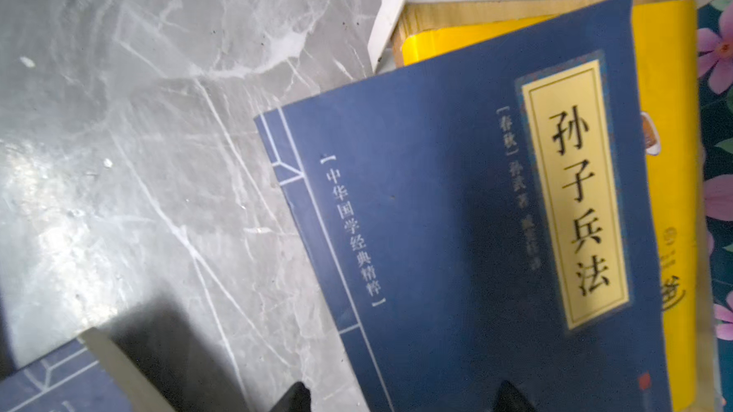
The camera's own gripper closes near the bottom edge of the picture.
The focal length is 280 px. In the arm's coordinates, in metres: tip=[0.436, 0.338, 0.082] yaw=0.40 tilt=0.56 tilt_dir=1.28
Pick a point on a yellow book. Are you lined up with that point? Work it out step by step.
Yellow book: pixel (672, 168)
Spot straight below the gripper: (353, 332)
Error right in the picture ≈ 0.140 m
Error up in the picture ≈ 0.081 m
Picture right, in the arm's axes = (cos(yaw), sin(yaw)) = (cos(0.40), sin(0.40)) = (0.921, 0.389)
Picture up, in the arm's axes = (-sin(yaw), cos(yaw)) = (-0.389, 0.921)
Move = error right × picture right + error up × picture up = 0.140 × (0.921, 0.389) + 0.081 × (-0.389, 0.921) = (0.097, 0.129) m
New position = tip + move = (0.436, 0.338) + (0.097, 0.129) = (0.533, 0.467) m
Distance to move = √(0.097² + 0.129²) = 0.161 m
Lined up (within 0.02 m)? 0.161 ≥ 0.02, so no
